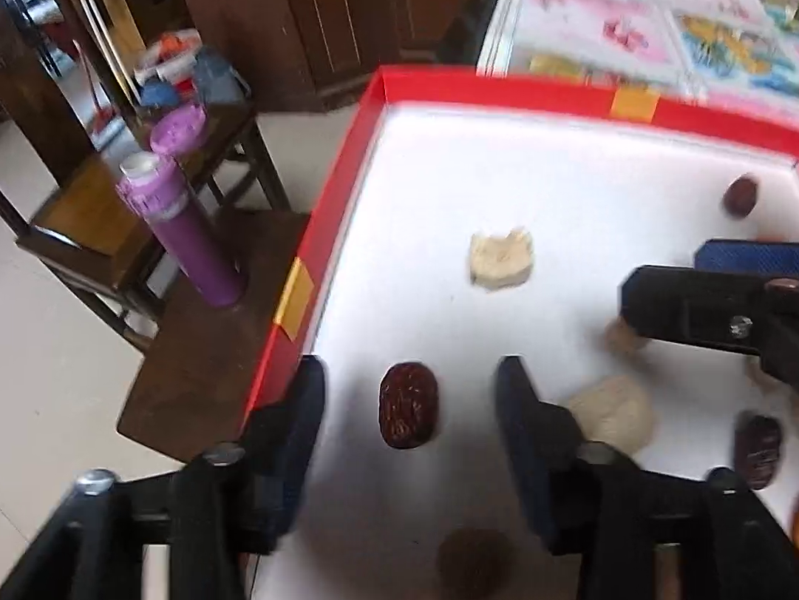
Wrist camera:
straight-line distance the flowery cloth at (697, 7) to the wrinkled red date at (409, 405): 470 mm
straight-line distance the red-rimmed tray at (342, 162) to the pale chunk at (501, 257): 76 mm
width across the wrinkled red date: 18 mm
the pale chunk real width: 25 mm
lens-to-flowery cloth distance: 351 mm
